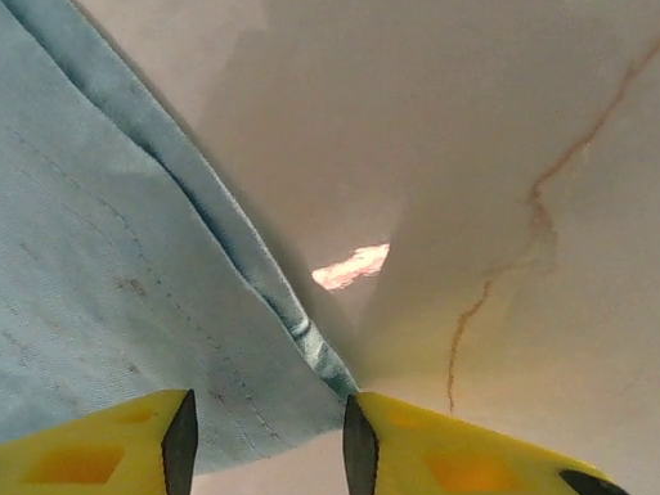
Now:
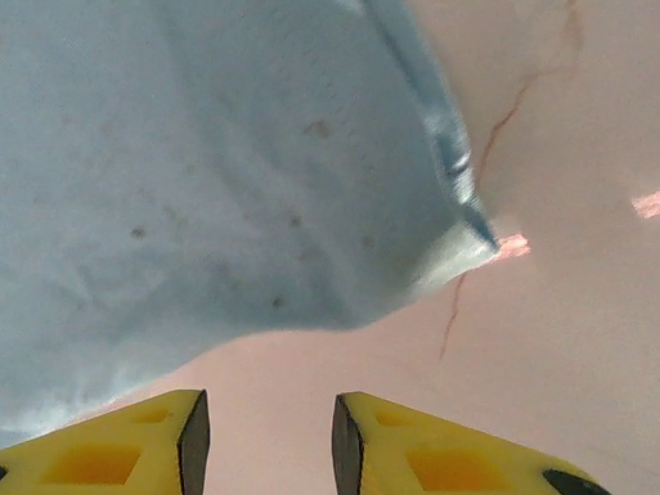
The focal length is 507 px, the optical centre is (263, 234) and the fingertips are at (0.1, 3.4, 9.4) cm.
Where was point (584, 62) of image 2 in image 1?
[563, 256]
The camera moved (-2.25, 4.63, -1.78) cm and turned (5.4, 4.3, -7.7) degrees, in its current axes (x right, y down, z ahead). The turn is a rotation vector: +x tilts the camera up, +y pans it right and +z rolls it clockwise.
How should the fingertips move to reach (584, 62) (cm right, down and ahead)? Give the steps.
In image 1: (563, 256)
Lens distortion: small
Without the rotation = (563, 256) rotated by (-5.4, -4.3, 7.7) degrees = (508, 339)
Parallax in y = 339 - 62 = 277 px
Pixels from centre = 339 - 234 = 105 px
Depth = (focal length * move down - pixels from centre * move ahead) / parallax = (507 * 4.63 - 105 * (-1.78)) / 277 = (2347.41 - (-186.9)) / 277 = 2534.31 / 277 = 9.1 cm
Right of the camera = (x - centre x) * depth / focal length = (584 - 263) * 9.1 / 507 = 5.8 cm
Down from the camera = (y - centre y) * depth / focal length = (62 - 234) * 9.1 / 507 = -3.1 cm
From the fingertips = (right, down, depth) - fingertips = (5.8, -3.1, 9.1) - (0.1, 3.4, 9.4) = (5.7, -6.5, -0.3) cm
Would the fingertips close on that exact spot? no
